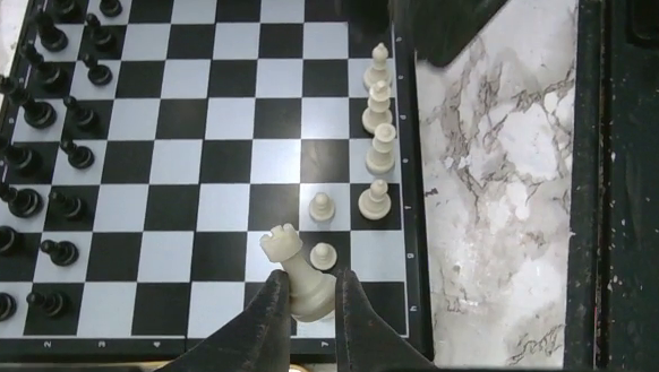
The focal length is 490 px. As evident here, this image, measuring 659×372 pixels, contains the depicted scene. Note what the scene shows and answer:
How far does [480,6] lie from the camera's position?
9.5 centimetres

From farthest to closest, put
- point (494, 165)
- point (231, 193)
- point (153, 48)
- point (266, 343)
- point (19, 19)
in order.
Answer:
point (19, 19), point (153, 48), point (494, 165), point (231, 193), point (266, 343)

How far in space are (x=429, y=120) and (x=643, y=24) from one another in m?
0.183

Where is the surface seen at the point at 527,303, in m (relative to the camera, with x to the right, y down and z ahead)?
(0.122, 0.073, 0.295)

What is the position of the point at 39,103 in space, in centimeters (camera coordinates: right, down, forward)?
(-19.0, -5.4, 32.7)

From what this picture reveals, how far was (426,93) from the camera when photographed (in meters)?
0.355

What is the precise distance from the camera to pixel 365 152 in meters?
0.319

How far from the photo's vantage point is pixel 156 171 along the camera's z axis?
12.45 inches

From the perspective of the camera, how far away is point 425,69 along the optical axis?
1.189 feet

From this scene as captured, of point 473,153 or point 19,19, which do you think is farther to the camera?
point 19,19

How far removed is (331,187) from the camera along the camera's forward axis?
310 mm

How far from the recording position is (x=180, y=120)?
1.084ft

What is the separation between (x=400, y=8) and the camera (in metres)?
0.094

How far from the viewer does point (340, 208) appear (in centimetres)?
30.4

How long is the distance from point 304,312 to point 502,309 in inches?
7.71

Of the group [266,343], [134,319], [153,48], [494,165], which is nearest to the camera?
[266,343]

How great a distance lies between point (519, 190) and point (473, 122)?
0.057 metres

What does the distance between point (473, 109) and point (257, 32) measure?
163mm

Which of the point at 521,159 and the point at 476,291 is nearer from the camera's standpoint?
the point at 476,291

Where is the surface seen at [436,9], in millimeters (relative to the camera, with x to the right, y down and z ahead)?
(20, -33, 94)

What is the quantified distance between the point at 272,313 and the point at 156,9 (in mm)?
326

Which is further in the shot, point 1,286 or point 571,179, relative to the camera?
point 571,179

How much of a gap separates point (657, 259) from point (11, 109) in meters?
0.436
